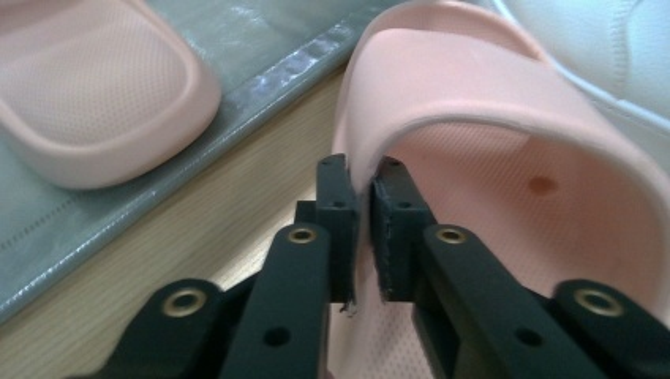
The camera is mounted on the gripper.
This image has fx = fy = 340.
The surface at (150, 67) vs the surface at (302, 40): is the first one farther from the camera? no
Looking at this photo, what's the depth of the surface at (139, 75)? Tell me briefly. 146 mm from the camera.
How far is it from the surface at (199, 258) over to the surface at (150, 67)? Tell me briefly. They're about 86 mm apart.
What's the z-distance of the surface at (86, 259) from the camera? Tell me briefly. Roughly 138 mm from the viewpoint.
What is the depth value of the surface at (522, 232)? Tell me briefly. The depth is 141 mm.
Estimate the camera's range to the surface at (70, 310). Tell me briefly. Its depth is about 130 mm.
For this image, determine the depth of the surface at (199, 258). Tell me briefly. Somewhere near 141 mm.
